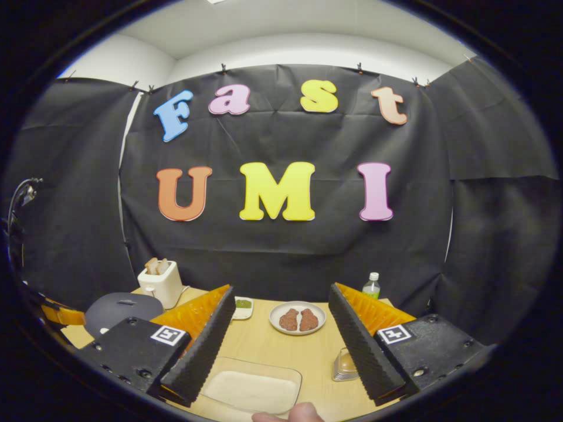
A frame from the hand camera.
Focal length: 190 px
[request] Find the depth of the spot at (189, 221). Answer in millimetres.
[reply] 849mm
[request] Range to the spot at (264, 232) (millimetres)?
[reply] 841mm
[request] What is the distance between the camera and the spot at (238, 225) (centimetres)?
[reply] 84.6cm
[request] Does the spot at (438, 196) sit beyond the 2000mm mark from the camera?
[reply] no
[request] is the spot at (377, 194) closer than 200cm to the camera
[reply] yes
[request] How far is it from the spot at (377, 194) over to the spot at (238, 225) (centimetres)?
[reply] 66.4cm
